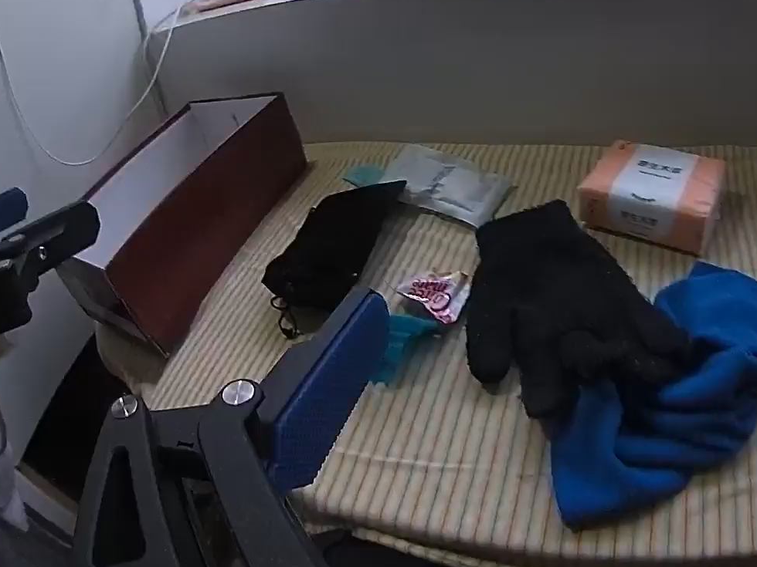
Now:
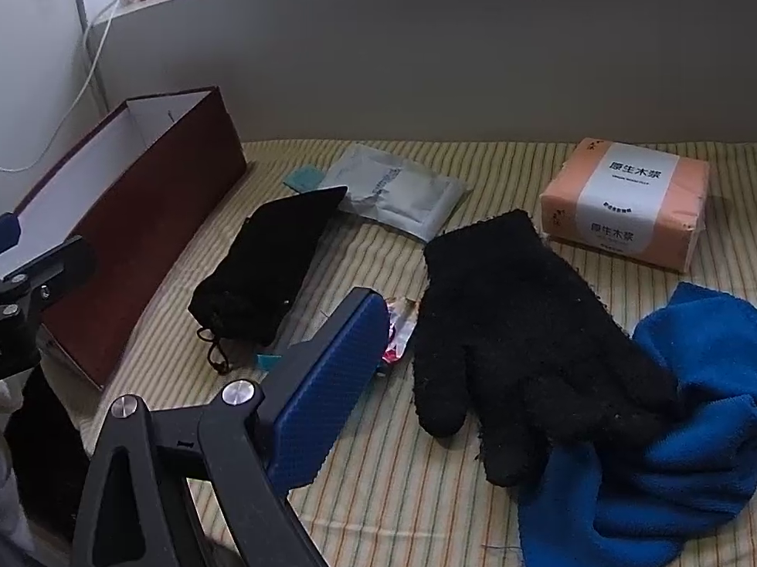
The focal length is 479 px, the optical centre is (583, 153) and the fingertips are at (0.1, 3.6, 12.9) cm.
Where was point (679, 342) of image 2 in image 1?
[691, 305]
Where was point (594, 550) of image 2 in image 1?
[613, 474]
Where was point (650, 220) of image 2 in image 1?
[671, 208]
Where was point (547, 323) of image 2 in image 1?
[580, 290]
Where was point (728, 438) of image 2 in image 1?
[729, 381]
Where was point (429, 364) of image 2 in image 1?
[479, 324]
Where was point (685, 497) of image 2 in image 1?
[692, 433]
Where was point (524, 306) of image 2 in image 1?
[561, 277]
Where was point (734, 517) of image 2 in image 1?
[735, 454]
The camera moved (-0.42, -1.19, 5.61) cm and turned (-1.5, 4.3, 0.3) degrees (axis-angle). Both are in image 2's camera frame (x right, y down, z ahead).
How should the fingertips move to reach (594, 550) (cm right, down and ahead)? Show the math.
Same point in image 1: (613, 474)
Lens distortion: too large to triangulate
Depth ≈ 14.9 cm
Right of the camera ≈ 0.5 cm
Down from the camera ≈ 16.7 cm
From the fingertips = (right, down, depth) − fingertips = (0.5, 16.7, 14.9) − (0.1, 3.6, 12.9) = (0.4, 13.1, 2.0) cm
Would closing now pinch that exact spot? no
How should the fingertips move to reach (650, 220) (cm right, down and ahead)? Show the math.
Same point in image 1: (671, 208)
Lens distortion: small
Without the rotation = (671, 208) rotated by (1.5, -4.3, -0.3) degrees = (634, 194)
Shift in y = 194 − 220 = -26 px
Pixels from centre = 194 − 153 = 41 px
Depth = (focal length × move down − pixels from centre × move ahead) ÷ shift = (479 × (-1.19) − 41 × 5.61) ÷ (-26) = (-570.01 − 230.01) ÷ (-26) = -800.02 ÷ (-26) = 30.8 cm
Right of the camera = (x − centre x) × depth ÷ focal length = (650 − 583) × 30.8 ÷ 479 = 4.3 cm
Down from the camera = (y − centre y) × depth ÷ focal length = (220 − 153) × 30.8 ÷ 479 = 4.3 cm
From the fingertips = (right, down, depth) − fingertips = (4.3, 4.3, 30.8) − (0.1, 3.6, 12.9) = (4.2, 0.7, 17.9) cm
Would closing now pinch that exact spot? no
